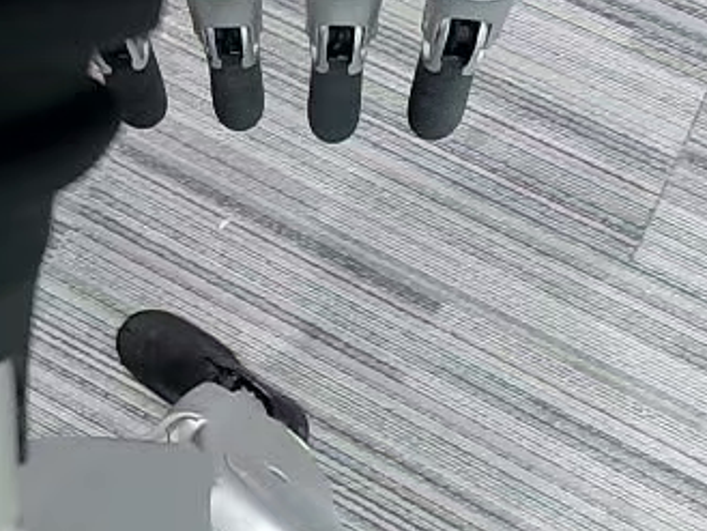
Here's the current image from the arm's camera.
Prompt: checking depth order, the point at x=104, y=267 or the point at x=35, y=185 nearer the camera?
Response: The point at x=35, y=185

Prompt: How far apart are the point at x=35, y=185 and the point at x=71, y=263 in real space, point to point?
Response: Around 56.6 centimetres

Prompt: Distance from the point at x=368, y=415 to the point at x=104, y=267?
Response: Around 26.5 centimetres

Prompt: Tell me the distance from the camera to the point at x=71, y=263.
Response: Around 58.3 centimetres

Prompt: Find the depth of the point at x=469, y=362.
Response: Around 59.2 centimetres

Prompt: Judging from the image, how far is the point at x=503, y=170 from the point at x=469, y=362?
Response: Around 17.4 centimetres

